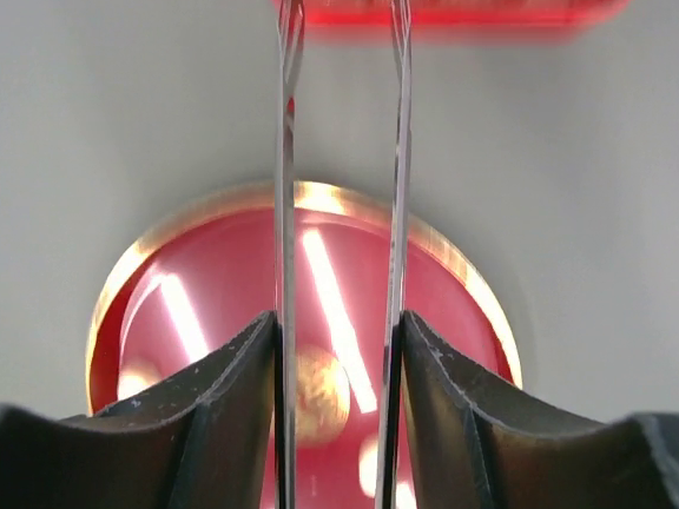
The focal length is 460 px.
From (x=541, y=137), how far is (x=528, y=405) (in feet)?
0.819

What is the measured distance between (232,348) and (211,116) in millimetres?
235

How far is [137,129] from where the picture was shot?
0.314 metres

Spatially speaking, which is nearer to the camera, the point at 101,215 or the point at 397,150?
the point at 397,150

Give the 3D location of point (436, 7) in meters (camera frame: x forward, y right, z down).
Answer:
(0.261, 0.056, -0.141)

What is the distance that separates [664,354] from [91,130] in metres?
0.420

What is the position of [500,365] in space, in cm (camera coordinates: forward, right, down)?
(31.0, 10.9, 7.6)

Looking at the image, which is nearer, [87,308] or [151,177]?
[151,177]

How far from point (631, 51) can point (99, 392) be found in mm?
421

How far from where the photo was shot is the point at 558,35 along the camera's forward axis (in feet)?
0.894

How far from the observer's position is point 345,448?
13.58 inches

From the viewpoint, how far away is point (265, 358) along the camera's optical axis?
11.5 cm

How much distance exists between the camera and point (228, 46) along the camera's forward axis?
0.296 m

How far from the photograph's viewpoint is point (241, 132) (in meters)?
0.306

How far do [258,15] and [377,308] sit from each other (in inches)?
8.05

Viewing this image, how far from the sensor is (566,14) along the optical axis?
254 millimetres

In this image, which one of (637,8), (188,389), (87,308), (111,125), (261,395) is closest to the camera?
(188,389)

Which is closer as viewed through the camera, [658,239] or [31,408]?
[658,239]

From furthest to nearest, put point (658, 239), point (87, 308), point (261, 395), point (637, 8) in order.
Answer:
1. point (87, 308)
2. point (658, 239)
3. point (637, 8)
4. point (261, 395)

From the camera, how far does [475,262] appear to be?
0.305 meters

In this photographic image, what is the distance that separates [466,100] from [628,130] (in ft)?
0.334

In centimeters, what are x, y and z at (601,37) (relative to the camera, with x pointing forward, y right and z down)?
(27.0, 15.7, -13.0)

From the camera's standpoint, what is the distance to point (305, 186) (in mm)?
290
